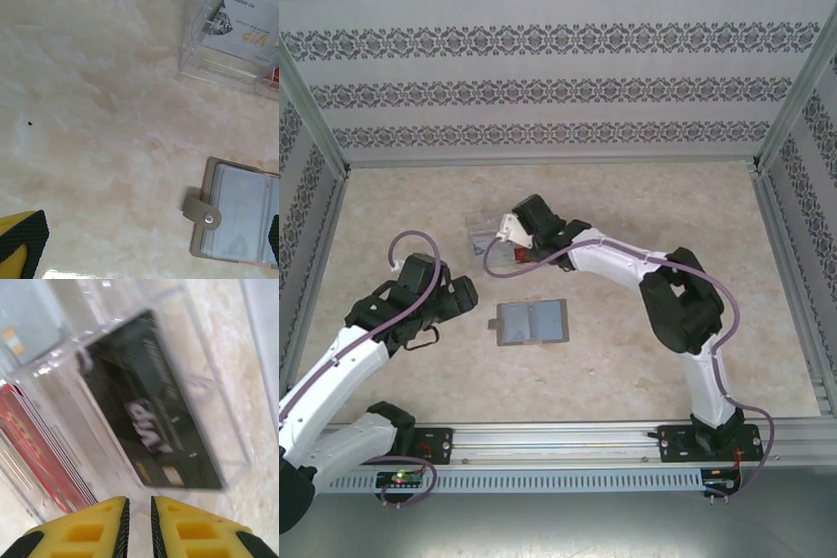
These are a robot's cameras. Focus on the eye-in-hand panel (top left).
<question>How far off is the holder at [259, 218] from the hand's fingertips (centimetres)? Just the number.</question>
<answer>20.2</answer>
